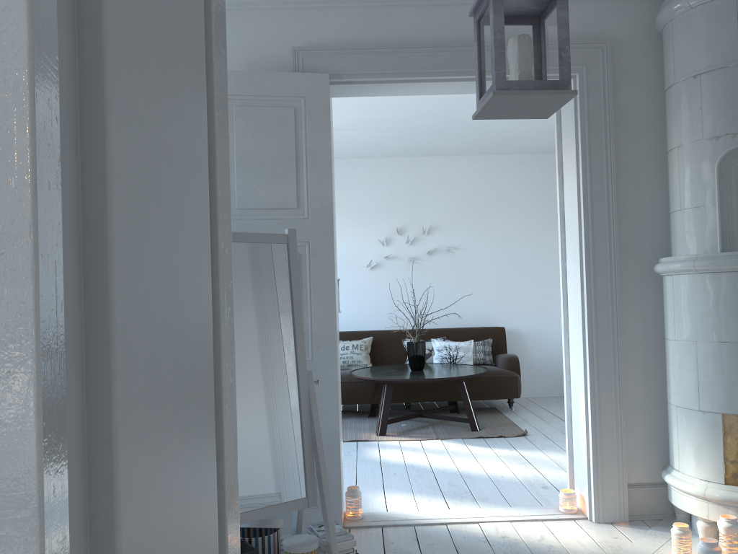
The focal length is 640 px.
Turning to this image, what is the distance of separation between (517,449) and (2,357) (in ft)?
16.4

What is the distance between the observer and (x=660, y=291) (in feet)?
11.1

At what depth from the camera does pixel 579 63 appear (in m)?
3.33

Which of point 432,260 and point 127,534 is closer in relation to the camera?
point 127,534

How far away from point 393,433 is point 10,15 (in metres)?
5.54

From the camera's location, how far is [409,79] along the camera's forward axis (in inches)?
132

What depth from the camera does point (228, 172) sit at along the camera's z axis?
60cm

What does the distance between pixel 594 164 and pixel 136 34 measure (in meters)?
3.27

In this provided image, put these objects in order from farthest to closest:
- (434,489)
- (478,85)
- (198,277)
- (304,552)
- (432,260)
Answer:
(432,260) > (434,489) > (304,552) > (478,85) > (198,277)

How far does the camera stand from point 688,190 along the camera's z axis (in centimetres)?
301

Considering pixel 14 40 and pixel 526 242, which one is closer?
pixel 14 40

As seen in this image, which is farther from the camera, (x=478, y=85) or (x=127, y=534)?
(x=478, y=85)

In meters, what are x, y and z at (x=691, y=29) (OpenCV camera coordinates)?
(1.50, -1.21, 2.98)

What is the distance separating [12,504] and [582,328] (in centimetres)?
336

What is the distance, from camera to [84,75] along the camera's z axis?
0.32 meters

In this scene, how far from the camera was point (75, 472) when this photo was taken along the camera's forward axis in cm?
30

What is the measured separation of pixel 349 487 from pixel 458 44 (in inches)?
95.1

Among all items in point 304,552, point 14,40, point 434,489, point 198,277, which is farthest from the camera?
point 434,489

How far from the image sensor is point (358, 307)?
7.32m

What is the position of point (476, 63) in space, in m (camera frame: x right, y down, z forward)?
(0.31, -0.65, 1.86)

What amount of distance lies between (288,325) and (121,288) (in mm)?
2313

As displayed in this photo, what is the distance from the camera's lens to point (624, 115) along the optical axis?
11.1ft

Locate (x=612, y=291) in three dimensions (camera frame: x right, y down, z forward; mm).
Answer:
(1260, 12, 3311)
